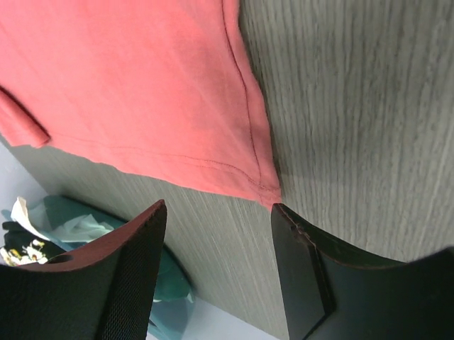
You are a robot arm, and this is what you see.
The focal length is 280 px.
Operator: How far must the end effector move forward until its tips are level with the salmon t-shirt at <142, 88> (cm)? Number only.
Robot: 7.3
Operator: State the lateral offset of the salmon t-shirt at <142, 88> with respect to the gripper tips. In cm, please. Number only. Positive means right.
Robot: -5.0
